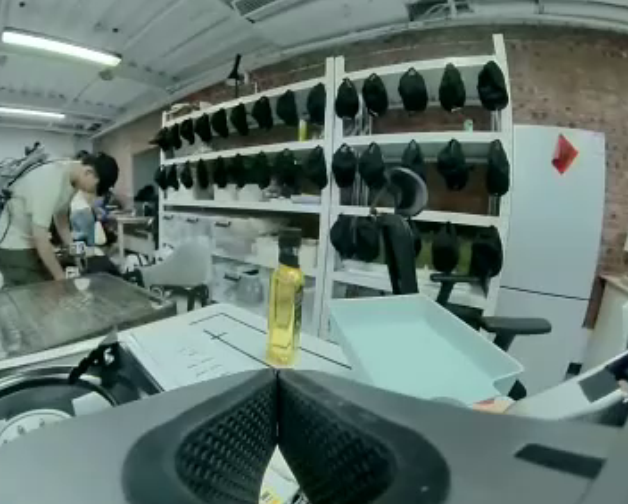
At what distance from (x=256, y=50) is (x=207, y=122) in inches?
49.87

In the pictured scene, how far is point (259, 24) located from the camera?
1.92 meters

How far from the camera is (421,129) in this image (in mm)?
2025

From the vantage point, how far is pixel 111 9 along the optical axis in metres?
1.61

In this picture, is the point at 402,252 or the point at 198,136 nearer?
the point at 402,252

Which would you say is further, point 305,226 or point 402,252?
point 305,226

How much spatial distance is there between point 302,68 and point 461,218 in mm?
2192

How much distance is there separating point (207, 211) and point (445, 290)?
2.17 m

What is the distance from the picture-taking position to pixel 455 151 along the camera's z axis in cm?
131.9

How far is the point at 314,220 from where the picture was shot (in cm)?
239.1

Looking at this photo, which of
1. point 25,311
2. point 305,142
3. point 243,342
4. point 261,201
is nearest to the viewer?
point 243,342

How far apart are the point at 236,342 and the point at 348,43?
9.246 ft

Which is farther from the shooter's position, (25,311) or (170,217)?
(170,217)

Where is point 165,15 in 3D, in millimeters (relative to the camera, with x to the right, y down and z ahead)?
(-1282, -2180, 1702)

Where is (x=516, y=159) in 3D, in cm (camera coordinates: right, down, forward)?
(111.6, -47.7, 128.1)

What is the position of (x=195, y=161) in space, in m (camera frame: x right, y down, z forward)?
(-1.121, -0.868, 2.324)

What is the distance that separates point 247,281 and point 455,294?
153.2 cm

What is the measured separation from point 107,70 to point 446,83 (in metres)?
3.54

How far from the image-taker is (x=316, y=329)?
1.93 m

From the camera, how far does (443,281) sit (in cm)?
133.8

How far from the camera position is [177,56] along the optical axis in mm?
2832

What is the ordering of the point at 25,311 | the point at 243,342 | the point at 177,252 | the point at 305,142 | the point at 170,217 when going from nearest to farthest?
1. the point at 243,342
2. the point at 25,311
3. the point at 177,252
4. the point at 305,142
5. the point at 170,217

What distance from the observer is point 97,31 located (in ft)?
6.07
